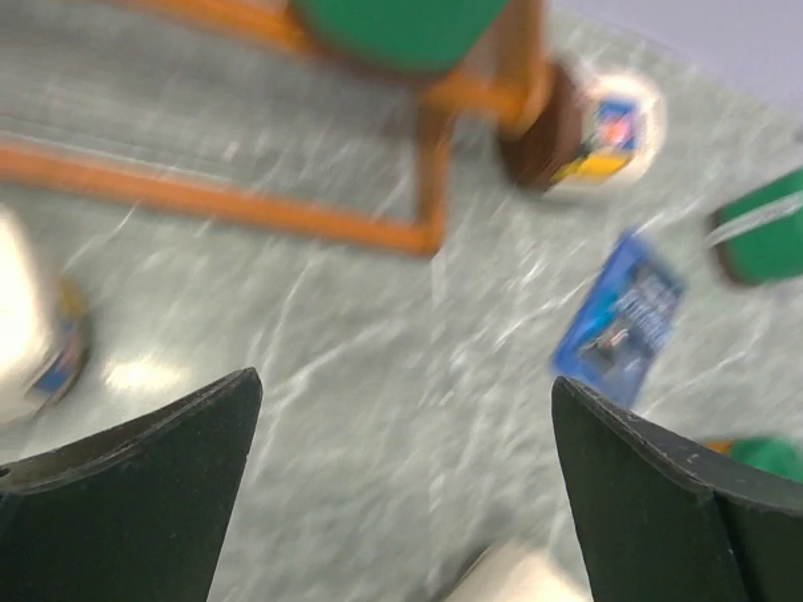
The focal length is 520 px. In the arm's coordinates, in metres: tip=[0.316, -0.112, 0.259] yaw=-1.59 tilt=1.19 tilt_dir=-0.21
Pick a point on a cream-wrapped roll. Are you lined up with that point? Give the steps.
Cream-wrapped roll: at (513, 596)
Where the gripper would land if lowered vertically: (266, 429)
Offset right in the picture ≈ 0.153 m
Offset up in the picture ≈ -0.104 m
Picture right, in the arm's axes = (cos(yaw), sin(yaw)) = (cos(-1.59), sin(-1.59)) = (-0.019, -1.000)
Picture up, in the arm's axes = (-sin(yaw), cos(yaw)) = (1.000, -0.019)
Move = offset right * picture right + offset up * picture up = 0.153 * (-0.019, -1.000) + (-0.104) * (1.000, -0.019) = (-0.107, -0.151) m
New position = tip + move = (0.316, -0.112) + (-0.107, -0.151) = (0.209, -0.263) m
Length of the move = sqrt((-0.107)^2 + (-0.151)^2) = 0.185 m
Lined up (within 0.02 m)? 0.185 >= 0.02, so no
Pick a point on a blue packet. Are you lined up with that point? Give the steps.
Blue packet: at (619, 329)
Where the gripper would land if lowered vertically: (266, 429)
Offset right in the picture ≈ 0.321 m
Offset up in the picture ≈ 0.106 m
Picture right, in the arm's axes = (cos(yaw), sin(yaw)) = (cos(-1.59), sin(-1.59)) = (-0.019, -1.000)
Picture up, in the arm's axes = (-sin(yaw), cos(yaw)) = (1.000, -0.019)
Move = offset right * picture right + offset up * picture up = 0.321 * (-0.019, -1.000) + 0.106 * (1.000, -0.019) = (0.100, -0.323) m
New position = tip + move = (0.316, -0.112) + (0.100, -0.323) = (0.416, -0.435) m
Length of the move = sqrt(0.100^2 + (-0.323)^2) = 0.338 m
Lined up (within 0.02 m)? 0.338 >= 0.02, so no
